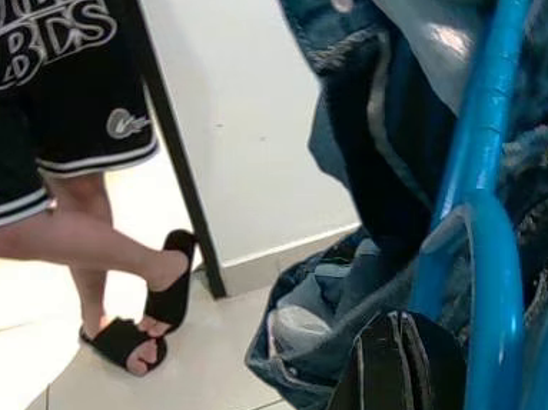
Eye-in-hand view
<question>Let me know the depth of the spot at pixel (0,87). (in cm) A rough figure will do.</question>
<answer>94</answer>
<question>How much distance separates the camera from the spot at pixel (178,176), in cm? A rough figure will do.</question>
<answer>122</answer>
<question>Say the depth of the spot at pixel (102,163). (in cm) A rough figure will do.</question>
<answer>106</answer>
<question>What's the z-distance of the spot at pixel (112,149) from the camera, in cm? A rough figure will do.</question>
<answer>106</answer>
